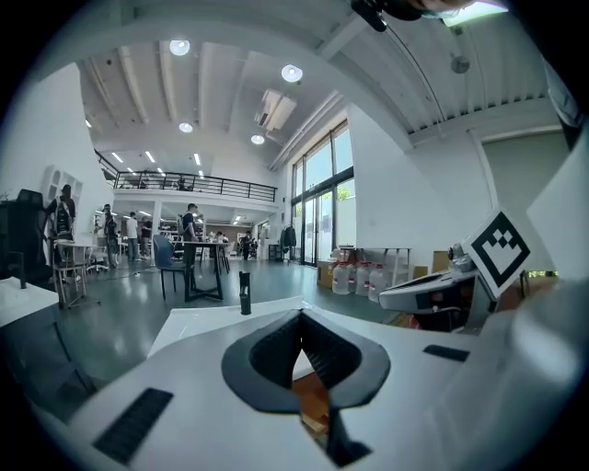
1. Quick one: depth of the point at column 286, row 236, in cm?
504.0 centimetres
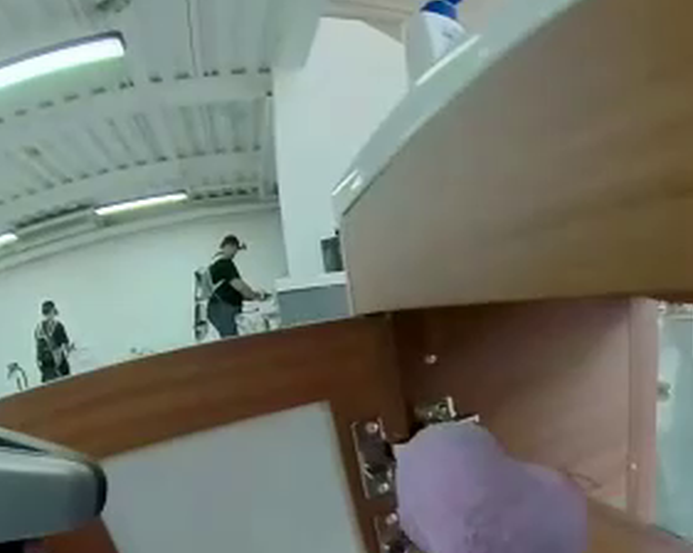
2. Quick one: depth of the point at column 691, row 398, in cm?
81.5 centimetres
